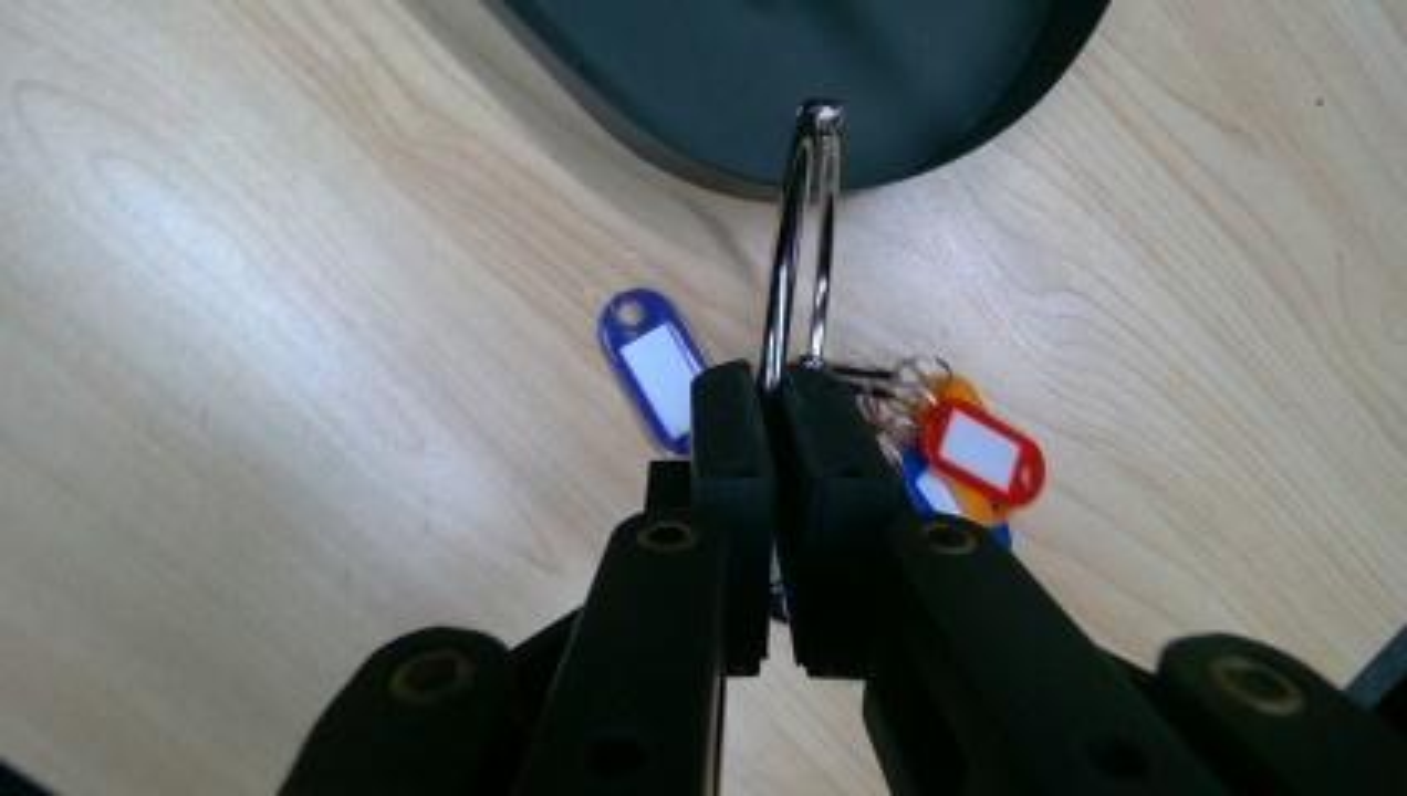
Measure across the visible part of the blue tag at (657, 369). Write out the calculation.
Real span: about 2.1 cm
Opposite edges: (627, 387), (697, 348)
Apparent span = sqrt((697 - 627)^2 + (387 - 348)^2) = 80 px
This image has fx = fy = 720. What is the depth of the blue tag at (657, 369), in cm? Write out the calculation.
Depth = focal length * real span / apparent span = 720 * 2.1 / 80 = 18.9 cm
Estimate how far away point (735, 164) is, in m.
0.191
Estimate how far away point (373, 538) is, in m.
0.194
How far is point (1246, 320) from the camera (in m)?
0.219
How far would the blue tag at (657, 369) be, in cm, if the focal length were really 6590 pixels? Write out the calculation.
Depth = focal length * real span / apparent span = 6590 * 2.1 / 80 = 173.0 cm
